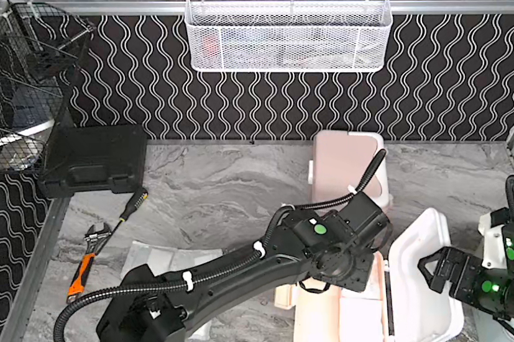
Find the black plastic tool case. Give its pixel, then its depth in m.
(87, 161), 1.125 m
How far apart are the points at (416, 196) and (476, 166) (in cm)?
20.7
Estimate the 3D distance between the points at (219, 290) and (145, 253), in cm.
54.9
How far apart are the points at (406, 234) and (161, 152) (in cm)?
67.9
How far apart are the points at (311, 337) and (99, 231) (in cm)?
56.4
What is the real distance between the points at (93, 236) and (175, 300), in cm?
62.6
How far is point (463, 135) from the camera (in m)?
1.259
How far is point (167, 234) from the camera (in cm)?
106.3
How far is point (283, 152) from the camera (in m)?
1.220
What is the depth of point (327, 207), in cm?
65.4
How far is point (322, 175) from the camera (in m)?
0.978
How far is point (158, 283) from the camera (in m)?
0.490
